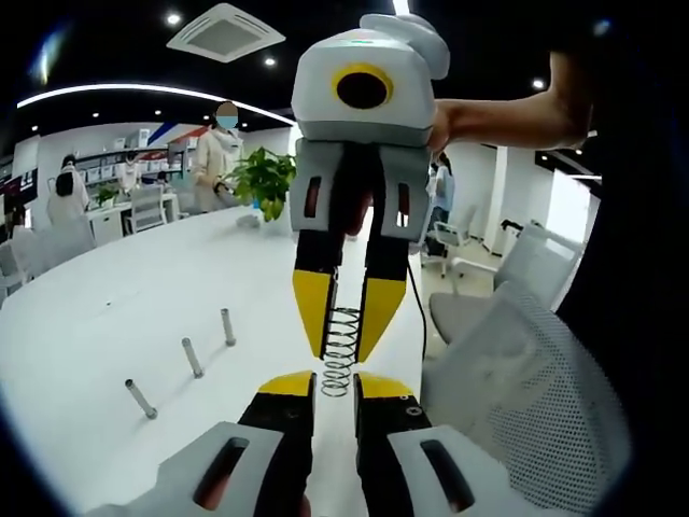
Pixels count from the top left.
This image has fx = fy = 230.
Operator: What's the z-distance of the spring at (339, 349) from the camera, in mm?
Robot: The range from the camera to the spring at (339, 349) is 117 mm.
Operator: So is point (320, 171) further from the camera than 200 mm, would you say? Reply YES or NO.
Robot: NO
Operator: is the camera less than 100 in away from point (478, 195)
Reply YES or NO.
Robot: NO
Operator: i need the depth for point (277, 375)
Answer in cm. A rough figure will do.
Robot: Looking through the camera, point (277, 375) is about 26 cm away.
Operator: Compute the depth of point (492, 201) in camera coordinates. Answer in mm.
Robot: Point (492, 201) appears at a camera distance of 3888 mm.
